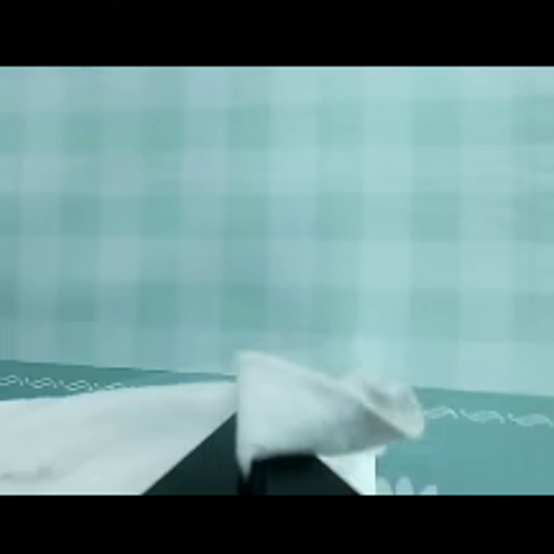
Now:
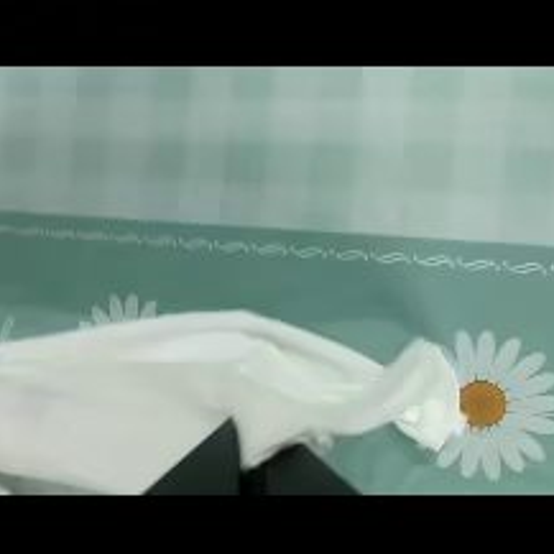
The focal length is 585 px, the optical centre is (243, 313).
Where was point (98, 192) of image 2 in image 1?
[19, 334]
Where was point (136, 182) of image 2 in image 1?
[57, 323]
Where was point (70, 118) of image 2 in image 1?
out of view
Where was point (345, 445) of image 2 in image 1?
out of view
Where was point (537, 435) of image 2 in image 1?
out of view
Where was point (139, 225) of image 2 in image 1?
[61, 367]
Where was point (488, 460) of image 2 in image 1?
out of view
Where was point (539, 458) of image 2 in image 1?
out of view
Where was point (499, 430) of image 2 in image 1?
out of view
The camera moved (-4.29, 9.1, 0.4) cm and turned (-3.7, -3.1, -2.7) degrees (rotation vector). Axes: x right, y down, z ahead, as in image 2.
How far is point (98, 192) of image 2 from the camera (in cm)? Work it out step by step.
Same point in image 1: (19, 334)
Lens distortion: small
Without the rotation = (19, 334) rotated by (3.7, 3.1, 2.7) degrees = (55, 287)
Disparity in y = 287 − 192 = 95 px
Pixels from centre = 287 − 313 = -26 px
Depth = (focal length × move down − pixels from centre × move ahead) ÷ disparity = (585 × 9.1 − (-26) × 0.4) ÷ 95 = (5323.5 − (-10.4)) ÷ 95 = 5333.9 ÷ 95 = 56.1 cm
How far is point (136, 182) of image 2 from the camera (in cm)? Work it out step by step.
Same point in image 1: (57, 323)
Lens distortion: small
Without the rotation = (57, 323) rotated by (3.7, 3.1, 2.7) degrees = (92, 277)
Disparity in y = 277 − 182 = 95 px
Pixels from centre = 277 − 313 = -36 px
Depth = (focal length × move down − pixels from centre × move ahead) ÷ disparity = (585 × 9.1 − (-36) × 0.4) ÷ 95 = (5323.5 − (-14.4)) ÷ 95 = 5337.9 ÷ 95 = 56.2 cm
